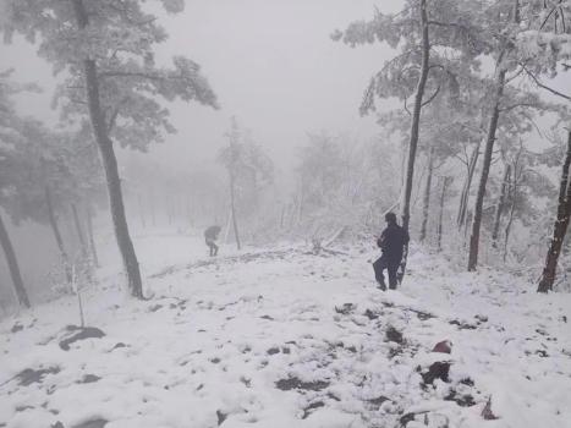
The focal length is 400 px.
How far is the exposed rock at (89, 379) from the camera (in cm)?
593.0
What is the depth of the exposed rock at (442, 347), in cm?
582.2
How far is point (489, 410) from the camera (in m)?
4.293
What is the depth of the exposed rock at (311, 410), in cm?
477.0
